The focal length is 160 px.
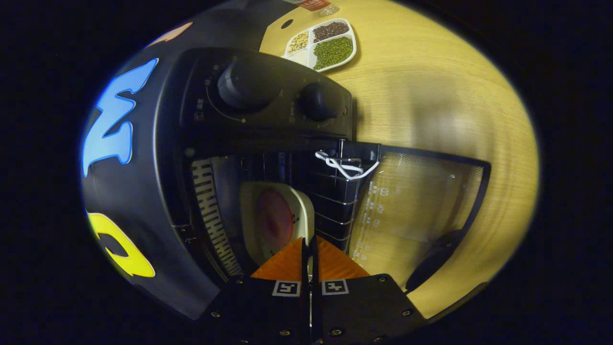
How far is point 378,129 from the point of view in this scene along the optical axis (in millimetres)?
150

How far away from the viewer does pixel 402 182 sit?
14.2 cm

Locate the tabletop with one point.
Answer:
(430, 95)

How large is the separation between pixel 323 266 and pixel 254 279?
0.05 meters

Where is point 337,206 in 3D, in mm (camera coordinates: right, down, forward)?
(29, 34, 146)

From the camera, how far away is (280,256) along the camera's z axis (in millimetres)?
102

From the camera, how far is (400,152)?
138mm

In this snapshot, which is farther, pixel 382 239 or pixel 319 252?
pixel 382 239

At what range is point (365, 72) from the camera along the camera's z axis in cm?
13.6

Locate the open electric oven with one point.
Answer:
(158,157)

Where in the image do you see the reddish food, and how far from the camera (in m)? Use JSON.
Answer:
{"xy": [274, 223], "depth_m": 0.170}

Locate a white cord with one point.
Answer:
(345, 169)

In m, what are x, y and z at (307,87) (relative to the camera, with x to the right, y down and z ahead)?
(0.000, -0.077, 0.100)

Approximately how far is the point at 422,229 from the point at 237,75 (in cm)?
22.0

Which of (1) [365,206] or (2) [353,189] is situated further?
(1) [365,206]

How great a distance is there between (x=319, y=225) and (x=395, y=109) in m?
0.17

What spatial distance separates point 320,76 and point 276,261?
175 mm

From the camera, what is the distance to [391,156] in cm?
14.6

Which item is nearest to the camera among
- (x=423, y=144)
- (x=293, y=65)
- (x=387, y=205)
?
(x=293, y=65)

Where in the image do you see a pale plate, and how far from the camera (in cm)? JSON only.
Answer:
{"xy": [304, 211], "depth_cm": 13.1}

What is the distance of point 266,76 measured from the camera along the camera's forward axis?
6.7 cm

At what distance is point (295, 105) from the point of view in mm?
99
